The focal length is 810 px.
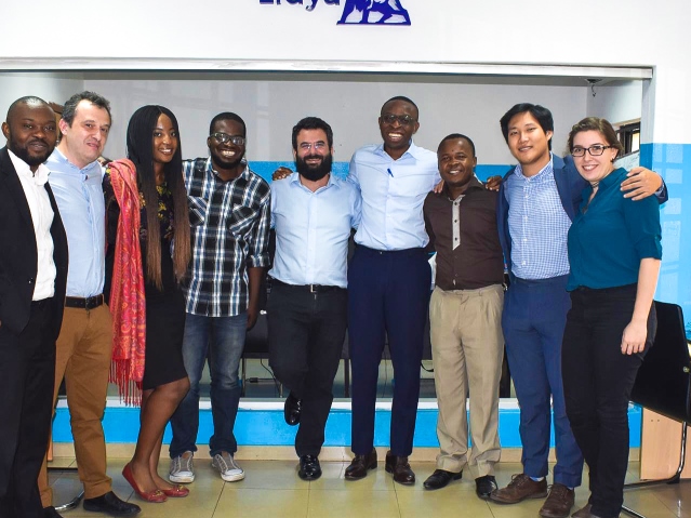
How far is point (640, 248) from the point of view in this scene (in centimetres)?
305

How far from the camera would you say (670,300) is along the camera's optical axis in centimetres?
451

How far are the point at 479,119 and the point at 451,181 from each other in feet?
14.3

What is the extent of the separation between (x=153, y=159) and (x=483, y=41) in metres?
1.97

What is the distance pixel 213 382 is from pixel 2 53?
2066mm

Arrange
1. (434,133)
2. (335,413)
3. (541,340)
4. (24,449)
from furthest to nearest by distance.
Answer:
(434,133) → (335,413) → (541,340) → (24,449)

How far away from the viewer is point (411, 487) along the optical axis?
3.93m

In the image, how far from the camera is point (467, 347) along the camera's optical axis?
148 inches

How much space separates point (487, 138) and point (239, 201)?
451cm

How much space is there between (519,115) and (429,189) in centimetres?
58

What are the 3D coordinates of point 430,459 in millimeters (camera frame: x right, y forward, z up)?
(474, 4430, -1111)

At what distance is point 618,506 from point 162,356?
2049 mm

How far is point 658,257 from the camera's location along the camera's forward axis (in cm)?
301

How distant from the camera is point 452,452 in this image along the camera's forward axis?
13.0ft

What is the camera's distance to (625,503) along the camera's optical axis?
376 centimetres

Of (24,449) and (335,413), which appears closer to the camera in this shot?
(24,449)

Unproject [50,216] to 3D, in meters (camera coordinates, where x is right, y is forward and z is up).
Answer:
(-1.08, 2.97, 0.15)

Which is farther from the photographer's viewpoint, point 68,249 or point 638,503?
point 638,503

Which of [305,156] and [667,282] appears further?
[667,282]

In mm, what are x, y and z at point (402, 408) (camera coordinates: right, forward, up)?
(281, 3929, -733)

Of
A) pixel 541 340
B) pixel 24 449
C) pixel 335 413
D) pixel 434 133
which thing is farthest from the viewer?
pixel 434 133

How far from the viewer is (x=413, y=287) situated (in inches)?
149

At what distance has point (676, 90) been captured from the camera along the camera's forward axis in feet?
14.7
